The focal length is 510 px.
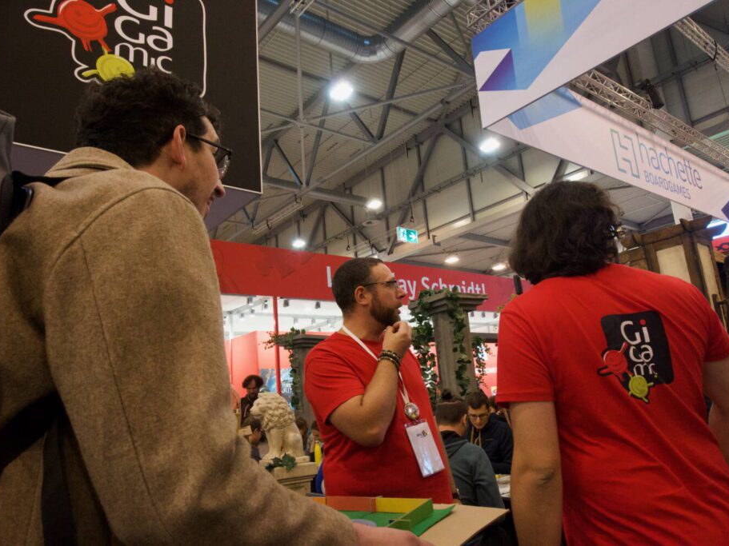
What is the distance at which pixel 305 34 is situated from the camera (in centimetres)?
821

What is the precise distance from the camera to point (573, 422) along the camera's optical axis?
1222 mm

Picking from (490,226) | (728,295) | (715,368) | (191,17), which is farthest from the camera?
(490,226)

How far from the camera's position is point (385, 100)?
926 centimetres

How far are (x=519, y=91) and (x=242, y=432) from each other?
3.44m

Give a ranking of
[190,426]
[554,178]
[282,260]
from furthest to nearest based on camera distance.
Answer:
[554,178] > [282,260] > [190,426]

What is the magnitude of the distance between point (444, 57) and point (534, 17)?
742 cm

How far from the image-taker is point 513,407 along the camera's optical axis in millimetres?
1224

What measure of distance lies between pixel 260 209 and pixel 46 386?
52.0 feet

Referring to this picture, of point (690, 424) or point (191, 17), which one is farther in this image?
point (191, 17)

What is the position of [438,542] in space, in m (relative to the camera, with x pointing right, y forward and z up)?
(0.13, 0.89, -0.47)

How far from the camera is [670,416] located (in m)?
1.18

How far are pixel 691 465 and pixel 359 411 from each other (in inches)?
33.9

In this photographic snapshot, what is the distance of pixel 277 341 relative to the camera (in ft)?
24.9

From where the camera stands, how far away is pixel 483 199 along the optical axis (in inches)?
486

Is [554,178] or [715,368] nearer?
[715,368]

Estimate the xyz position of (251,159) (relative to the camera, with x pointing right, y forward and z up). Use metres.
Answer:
(-0.44, 2.02, 0.44)

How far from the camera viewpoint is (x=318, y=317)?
15.4m

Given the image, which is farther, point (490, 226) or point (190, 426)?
point (490, 226)

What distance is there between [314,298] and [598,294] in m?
7.88

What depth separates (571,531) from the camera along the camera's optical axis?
1.24 m

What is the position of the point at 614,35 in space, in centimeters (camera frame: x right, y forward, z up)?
(123, 250, 117)

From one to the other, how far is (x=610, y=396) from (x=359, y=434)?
720 millimetres
